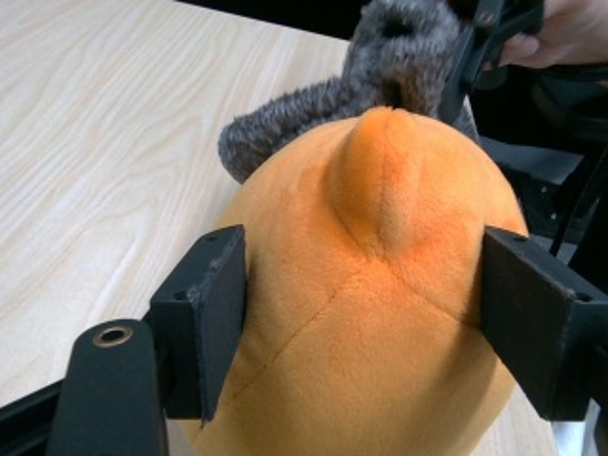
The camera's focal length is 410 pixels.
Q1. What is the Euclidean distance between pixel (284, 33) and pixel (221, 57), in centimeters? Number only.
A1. 9.8

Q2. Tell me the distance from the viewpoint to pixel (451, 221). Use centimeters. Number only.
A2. 8.8

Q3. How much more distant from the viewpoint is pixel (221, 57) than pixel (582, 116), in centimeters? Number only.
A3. 8.2

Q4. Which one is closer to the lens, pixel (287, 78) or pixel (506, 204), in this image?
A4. pixel (506, 204)

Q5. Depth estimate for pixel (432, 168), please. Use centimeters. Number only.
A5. 8.9

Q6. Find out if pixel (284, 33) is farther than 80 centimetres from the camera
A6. nope

